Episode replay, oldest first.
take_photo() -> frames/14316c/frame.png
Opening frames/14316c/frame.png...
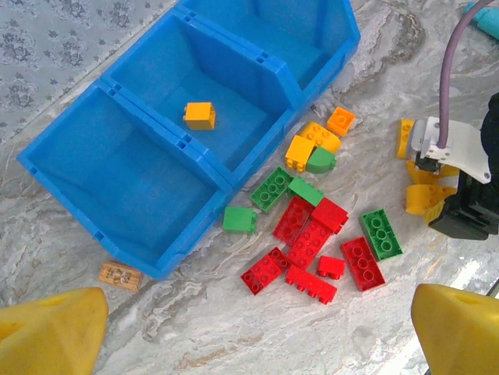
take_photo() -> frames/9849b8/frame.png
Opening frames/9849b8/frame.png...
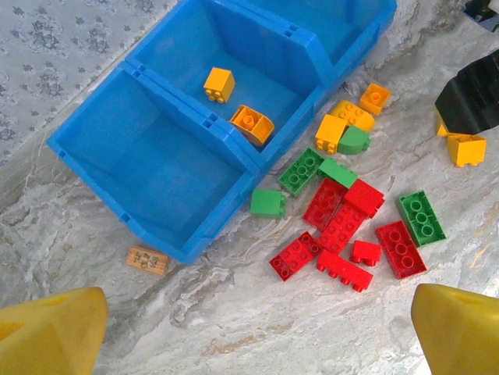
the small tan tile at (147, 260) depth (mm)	427
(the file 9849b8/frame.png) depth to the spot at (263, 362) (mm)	373
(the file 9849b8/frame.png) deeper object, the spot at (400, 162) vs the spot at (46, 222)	spot at (46, 222)
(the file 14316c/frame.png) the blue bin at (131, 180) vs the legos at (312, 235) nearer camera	legos
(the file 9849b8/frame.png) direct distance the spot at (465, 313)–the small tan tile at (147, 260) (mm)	415
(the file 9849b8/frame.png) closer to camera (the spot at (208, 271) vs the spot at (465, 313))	spot at (465, 313)
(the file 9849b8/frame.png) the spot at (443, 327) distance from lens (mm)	78
